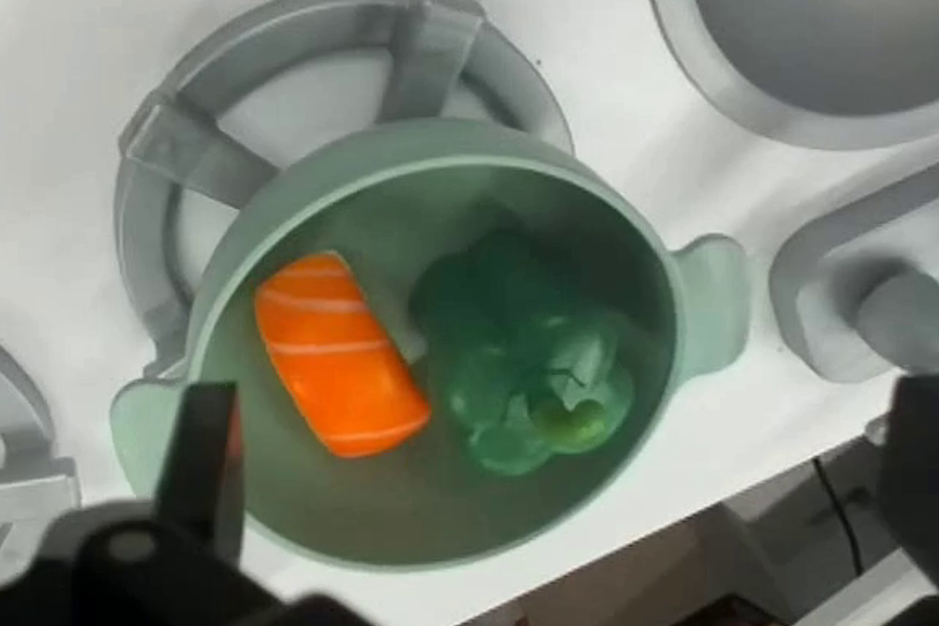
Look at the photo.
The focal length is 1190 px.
(1) Horizontal position check: is the striped orange toy right or left of the green pepper in the image?
Solution: left
(2) Is the measured width of the green pepper above 9 cm? (Y/N)
Solution: N
(3) Does the striped orange toy measure more than 6 cm in width? (Y/N)
Solution: N
